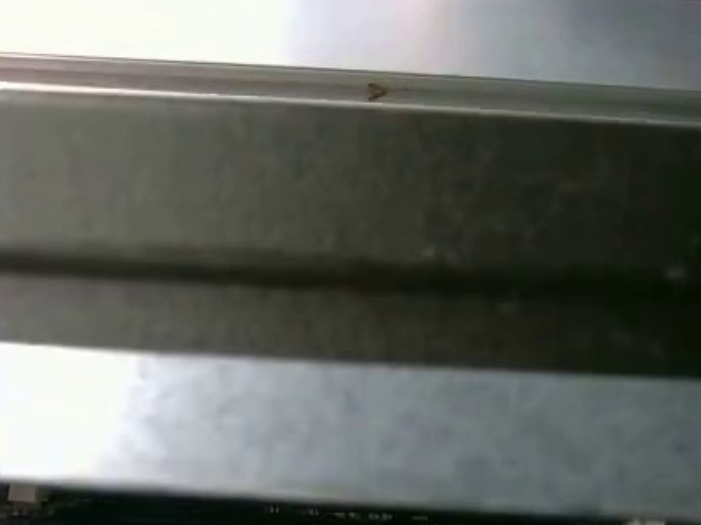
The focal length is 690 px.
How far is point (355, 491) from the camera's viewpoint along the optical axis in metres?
0.032

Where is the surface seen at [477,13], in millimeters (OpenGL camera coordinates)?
(40, 77, -218)

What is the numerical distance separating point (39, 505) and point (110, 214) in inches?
6.49

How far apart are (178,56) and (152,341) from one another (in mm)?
206

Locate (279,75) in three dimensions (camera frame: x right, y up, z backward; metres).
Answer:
(-0.021, 0.057, -0.221)

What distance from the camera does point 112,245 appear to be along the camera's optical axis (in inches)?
1.31

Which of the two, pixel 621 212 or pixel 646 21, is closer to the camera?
pixel 621 212

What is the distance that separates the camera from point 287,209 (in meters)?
0.032

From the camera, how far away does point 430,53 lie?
0.217m

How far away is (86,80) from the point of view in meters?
0.225

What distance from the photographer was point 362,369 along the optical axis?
0.032 m

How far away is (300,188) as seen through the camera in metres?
0.032

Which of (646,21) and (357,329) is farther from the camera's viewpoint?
(646,21)

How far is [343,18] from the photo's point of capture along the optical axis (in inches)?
8.70

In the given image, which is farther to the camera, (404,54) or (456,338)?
(404,54)

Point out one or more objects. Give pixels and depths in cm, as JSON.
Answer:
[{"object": "case wall", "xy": [425, 214], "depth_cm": 3.2}]

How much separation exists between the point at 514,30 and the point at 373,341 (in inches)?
8.04
